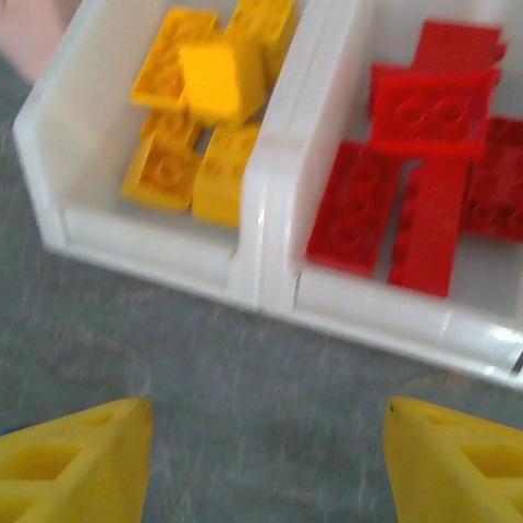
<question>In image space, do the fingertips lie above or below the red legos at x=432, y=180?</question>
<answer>In the frame, the fingertips are below the red legos at x=432, y=180.</answer>
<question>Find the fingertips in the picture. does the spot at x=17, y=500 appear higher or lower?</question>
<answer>The spot at x=17, y=500 is lower in the picture.</answer>
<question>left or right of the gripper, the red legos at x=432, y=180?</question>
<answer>Relative to my fingers, the red legos at x=432, y=180 is on my right.</answer>
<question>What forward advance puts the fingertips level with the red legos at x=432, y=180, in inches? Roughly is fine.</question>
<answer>Only counting the approach direction, the red legos at x=432, y=180 is forward of the fingertip plane by 5 inches.</answer>
